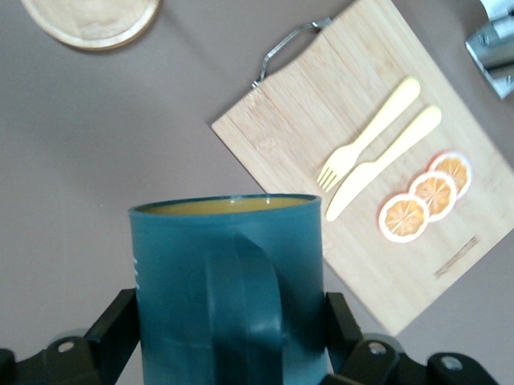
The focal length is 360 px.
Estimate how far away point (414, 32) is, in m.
0.412
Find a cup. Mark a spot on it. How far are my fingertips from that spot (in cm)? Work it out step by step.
Where the fingertips would meet: pixel (232, 316), depth ≈ 16.4 cm
Cup: pixel (229, 295), depth ≈ 10.0 cm
Ahead = object depth − fingertip depth = 10.0 − 16.4 = -6.4 cm
Right of the fingertips ≈ 0.3 cm
Down from the fingertips ≈ -3.0 cm
Total distance = √(ahead² + right² + down²) = √((-6.4)² + 0.3² + (-3.0)²) = 7.1 cm
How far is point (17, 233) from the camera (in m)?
0.376
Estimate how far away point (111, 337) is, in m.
0.122
